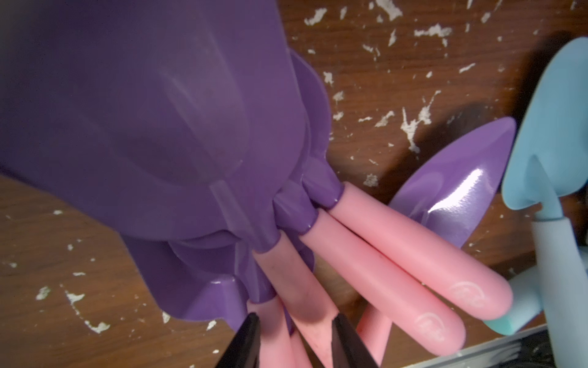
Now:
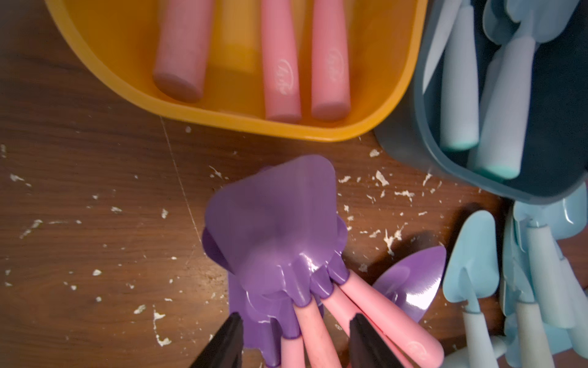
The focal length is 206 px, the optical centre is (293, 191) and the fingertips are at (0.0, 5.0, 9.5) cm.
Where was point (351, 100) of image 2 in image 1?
out of view
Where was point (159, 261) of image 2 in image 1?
[36, 220]
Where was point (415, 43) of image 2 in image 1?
out of view
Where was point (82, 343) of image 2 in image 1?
out of view
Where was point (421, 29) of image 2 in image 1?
out of view
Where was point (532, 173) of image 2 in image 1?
out of view
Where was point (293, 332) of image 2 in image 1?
[261, 292]
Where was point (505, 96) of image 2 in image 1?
out of view
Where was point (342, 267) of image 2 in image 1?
[330, 179]
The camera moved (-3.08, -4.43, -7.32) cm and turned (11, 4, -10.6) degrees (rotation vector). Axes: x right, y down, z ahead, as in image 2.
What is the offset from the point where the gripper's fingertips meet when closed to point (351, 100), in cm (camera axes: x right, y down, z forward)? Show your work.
Same point in image 1: out of view, so can't triangulate
Depth by eye ≈ 14.4 cm
Right of the camera ≈ 4.1 cm
Down from the camera ≈ -6.0 cm
Offset = (right, down, depth) - fingertips = (4.1, -6.0, 14.4) - (0.0, 5.0, 9.5) = (4.1, -11.0, 4.9) cm
Between the fingers? no
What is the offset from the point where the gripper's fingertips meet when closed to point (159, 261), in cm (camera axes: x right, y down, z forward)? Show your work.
Same point in image 1: (36, 220)
Lens distortion: small
Without the rotation = (36, 220) rotated by (-11, -4, 10.6) degrees = (-17, 210)
Shift in x = -17 - 159 = -176 px
Pixels from centre = -17 - 293 = -310 px
Depth = (focal length × move right - pixels from centre × move ahead) / shift = (206 × (-3.08) - (-310) × (-7.32)) / (-176) = (-634.48 - 2269.2) / (-176) = -2903.68 / (-176) = 16.5 cm
Right of the camera ≈ -10.7 cm
Down from the camera ≈ 5.2 cm
Offset = (right, down, depth) - fingertips = (-10.7, 5.2, 16.5) - (0.0, 5.0, 9.5) = (-10.7, 0.2, 7.0) cm
Between the fingers? no
